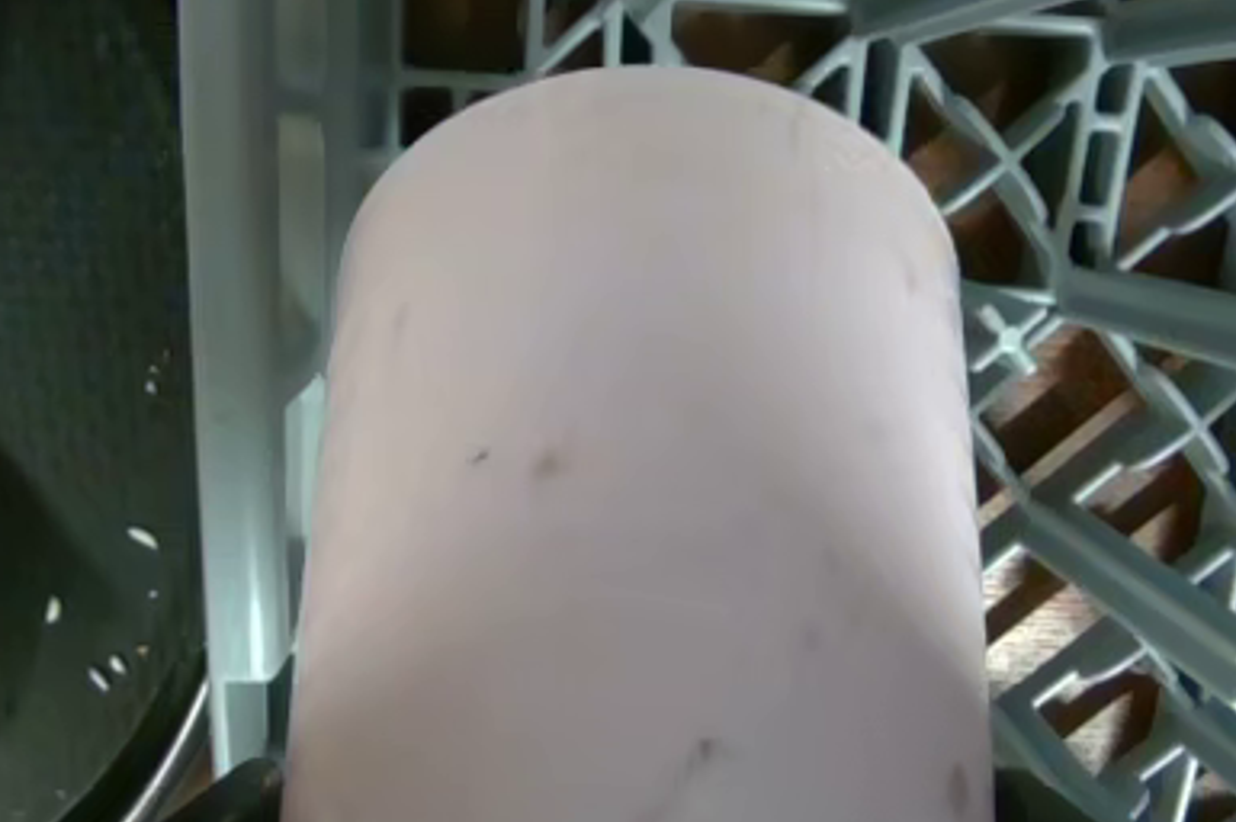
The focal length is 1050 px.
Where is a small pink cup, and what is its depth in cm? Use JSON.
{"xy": [637, 505], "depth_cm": 7.6}
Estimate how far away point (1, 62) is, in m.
0.21
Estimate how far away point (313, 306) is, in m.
0.15
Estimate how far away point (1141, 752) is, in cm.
25.7
